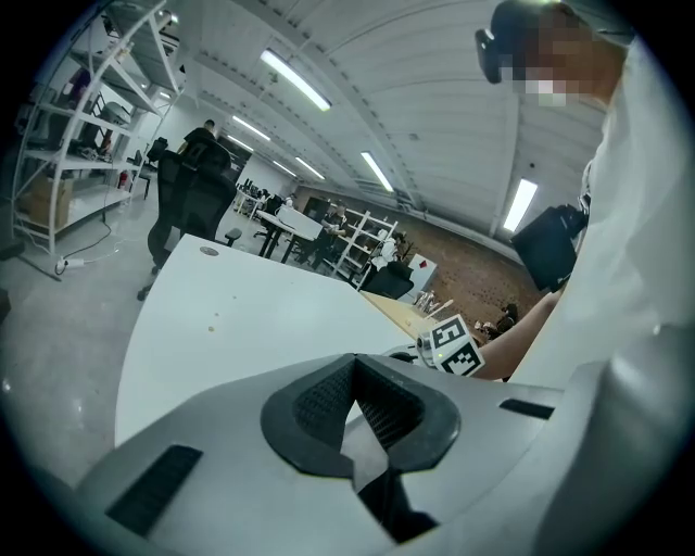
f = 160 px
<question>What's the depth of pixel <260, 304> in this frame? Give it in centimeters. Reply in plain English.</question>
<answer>In camera coordinates, pixel <260, 304> has a depth of 34 centimetres.</answer>
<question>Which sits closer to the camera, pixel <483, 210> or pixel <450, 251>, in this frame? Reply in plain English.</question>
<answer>Between pixel <483, 210> and pixel <450, 251>, the lens is nearest to pixel <483, 210>.</answer>
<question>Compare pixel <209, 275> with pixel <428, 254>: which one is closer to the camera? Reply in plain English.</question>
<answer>Between pixel <209, 275> and pixel <428, 254>, the one closer to the camera is pixel <209, 275>.</answer>
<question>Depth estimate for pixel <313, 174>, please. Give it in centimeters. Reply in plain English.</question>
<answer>The distance between the lens and pixel <313, 174> is 497 centimetres.</answer>
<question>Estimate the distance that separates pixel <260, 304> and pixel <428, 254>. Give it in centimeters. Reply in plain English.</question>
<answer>The actual distance between pixel <260, 304> and pixel <428, 254> is close to 409 centimetres.</answer>
